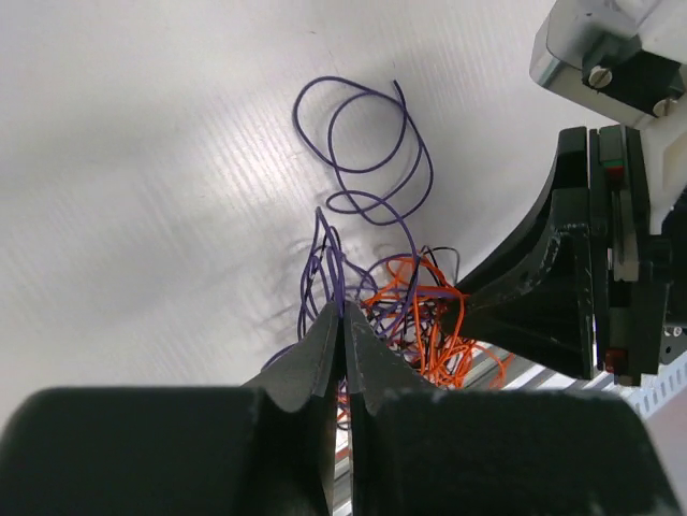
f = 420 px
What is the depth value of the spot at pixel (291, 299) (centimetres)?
23.7 centimetres
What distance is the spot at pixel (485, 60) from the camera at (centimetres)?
25.3 centimetres
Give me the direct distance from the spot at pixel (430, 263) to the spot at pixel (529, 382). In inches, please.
5.5 inches
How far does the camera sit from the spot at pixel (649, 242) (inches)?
5.3 inches
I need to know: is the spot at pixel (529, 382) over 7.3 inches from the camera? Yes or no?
yes
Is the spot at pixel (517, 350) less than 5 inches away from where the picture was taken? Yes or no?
no
